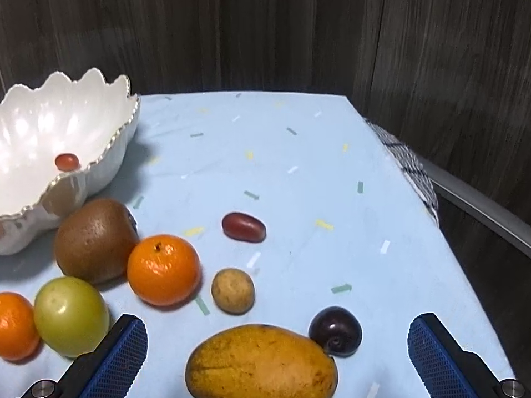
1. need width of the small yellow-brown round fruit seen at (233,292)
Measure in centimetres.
It's about 3 centimetres across.
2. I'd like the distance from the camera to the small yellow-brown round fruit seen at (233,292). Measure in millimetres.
Approximately 195 millimetres.
